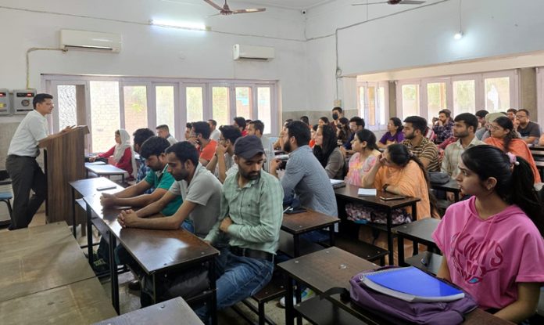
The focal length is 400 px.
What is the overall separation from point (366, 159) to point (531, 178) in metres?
2.21

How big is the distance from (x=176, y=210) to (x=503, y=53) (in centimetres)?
534

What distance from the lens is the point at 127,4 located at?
22.2 ft

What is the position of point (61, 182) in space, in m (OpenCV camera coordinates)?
(-2.25, 0.21, 4.26)

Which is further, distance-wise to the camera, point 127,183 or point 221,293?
point 127,183

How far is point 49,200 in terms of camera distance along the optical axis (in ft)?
13.7

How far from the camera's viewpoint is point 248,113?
28.0ft

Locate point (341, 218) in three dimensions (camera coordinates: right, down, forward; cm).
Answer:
(62, 50, 360)

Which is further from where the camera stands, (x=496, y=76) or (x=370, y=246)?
(x=496, y=76)

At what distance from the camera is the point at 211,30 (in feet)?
25.2

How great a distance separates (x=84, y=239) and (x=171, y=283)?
301cm

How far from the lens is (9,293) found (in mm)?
2229

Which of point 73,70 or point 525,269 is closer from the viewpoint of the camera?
point 525,269

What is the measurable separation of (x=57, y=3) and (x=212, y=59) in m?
2.70

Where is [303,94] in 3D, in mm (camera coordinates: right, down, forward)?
(720, -1548, 9078)

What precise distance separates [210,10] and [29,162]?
4548 mm

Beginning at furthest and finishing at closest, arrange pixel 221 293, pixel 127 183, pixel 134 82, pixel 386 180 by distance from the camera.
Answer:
pixel 134 82 > pixel 127 183 > pixel 386 180 > pixel 221 293

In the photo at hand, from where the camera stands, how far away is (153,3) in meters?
7.02

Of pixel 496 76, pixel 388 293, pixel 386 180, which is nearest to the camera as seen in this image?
pixel 388 293

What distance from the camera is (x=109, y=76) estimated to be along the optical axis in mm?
6809

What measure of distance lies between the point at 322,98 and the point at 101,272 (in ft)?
21.1

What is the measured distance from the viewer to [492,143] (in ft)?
14.3

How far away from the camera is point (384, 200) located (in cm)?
294
